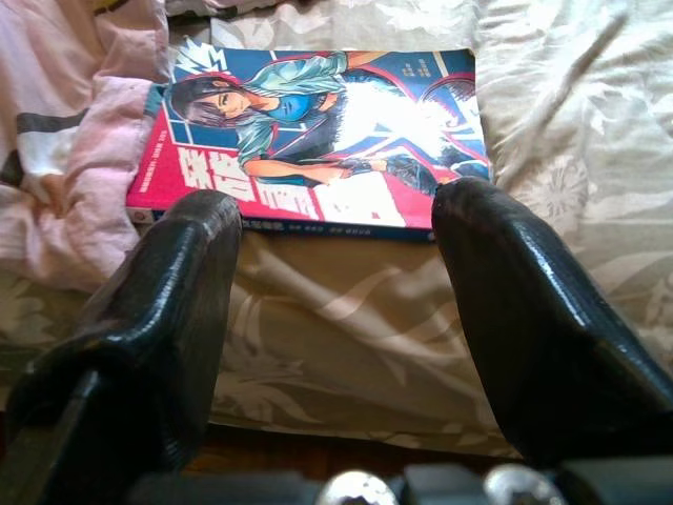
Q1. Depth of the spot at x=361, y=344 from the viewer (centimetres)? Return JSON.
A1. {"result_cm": 24.3}

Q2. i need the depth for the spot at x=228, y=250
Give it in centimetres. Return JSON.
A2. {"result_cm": 8.7}

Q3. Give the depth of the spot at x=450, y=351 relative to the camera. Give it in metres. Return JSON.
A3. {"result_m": 0.241}

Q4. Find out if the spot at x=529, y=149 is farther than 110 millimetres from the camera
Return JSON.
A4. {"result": true}

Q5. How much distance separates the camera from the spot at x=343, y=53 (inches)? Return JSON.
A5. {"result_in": 12.0}

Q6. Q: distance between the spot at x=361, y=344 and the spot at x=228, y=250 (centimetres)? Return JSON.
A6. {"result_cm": 16.9}

